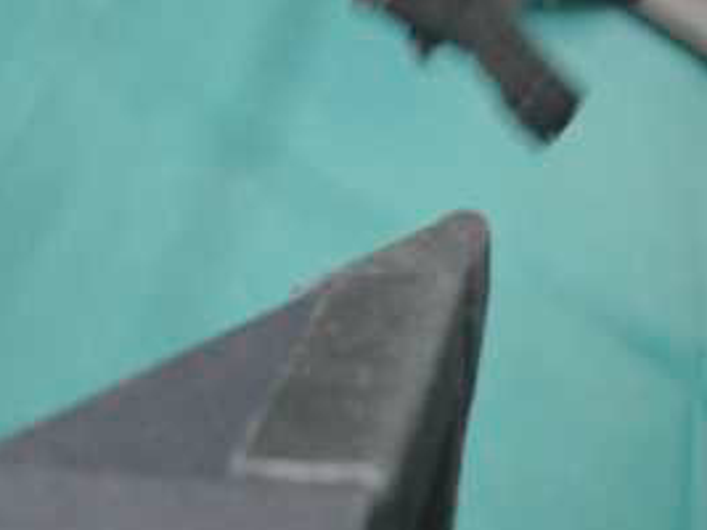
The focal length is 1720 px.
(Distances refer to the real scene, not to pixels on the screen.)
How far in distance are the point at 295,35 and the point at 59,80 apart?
0.127 metres

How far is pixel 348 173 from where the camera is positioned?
623 mm

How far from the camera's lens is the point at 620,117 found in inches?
30.26

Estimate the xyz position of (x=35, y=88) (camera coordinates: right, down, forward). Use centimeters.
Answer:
(-10.2, -5.7, 56.4)

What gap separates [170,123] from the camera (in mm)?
588

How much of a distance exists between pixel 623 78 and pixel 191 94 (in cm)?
26.7

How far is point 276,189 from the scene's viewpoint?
1.948 feet

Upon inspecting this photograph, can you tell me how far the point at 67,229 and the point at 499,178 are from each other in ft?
0.686

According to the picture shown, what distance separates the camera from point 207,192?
1.877ft

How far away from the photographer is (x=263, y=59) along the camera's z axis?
2.122 feet

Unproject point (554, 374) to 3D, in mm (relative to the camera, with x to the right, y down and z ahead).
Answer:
(70, 38, 601)

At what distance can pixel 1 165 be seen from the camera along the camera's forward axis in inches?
20.79

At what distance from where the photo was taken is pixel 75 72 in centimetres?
58.1

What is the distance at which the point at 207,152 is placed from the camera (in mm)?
588

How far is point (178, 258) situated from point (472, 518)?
12.1cm

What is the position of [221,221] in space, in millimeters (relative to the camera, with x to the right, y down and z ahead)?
(-43, -14, 565)

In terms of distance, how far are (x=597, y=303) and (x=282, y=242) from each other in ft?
0.461
